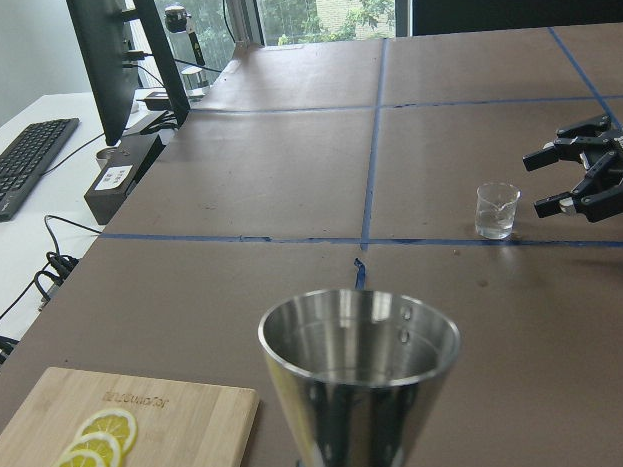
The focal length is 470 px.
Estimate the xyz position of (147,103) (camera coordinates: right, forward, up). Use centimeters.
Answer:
(-44.3, 126.3, 35.2)

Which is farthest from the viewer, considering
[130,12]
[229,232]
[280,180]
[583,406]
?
[130,12]

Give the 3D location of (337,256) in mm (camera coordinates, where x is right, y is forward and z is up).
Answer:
(34, 605, -30)

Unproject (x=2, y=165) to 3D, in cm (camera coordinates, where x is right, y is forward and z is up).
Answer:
(-73.5, 110.8, 16.2)

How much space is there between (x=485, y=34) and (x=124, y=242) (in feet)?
3.24

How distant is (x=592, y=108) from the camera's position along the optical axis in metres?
0.81

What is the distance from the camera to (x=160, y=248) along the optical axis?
661 millimetres

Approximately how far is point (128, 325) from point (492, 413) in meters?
0.41

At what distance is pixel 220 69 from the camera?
1368mm

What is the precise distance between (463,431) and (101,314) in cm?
43.5

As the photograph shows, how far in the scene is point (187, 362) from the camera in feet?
1.66

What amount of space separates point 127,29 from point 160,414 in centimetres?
86.8

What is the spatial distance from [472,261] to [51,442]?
48.8 centimetres

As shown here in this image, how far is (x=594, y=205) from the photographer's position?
1.598ft

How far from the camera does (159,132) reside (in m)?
1.07

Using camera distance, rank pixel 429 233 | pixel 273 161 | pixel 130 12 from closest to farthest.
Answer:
pixel 429 233 → pixel 273 161 → pixel 130 12

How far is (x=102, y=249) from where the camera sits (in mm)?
674

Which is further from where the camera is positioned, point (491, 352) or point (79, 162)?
point (79, 162)

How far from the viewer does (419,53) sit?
3.634ft

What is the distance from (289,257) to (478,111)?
488mm

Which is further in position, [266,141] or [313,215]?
[266,141]

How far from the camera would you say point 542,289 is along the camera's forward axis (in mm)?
522

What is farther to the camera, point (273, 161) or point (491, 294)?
point (273, 161)
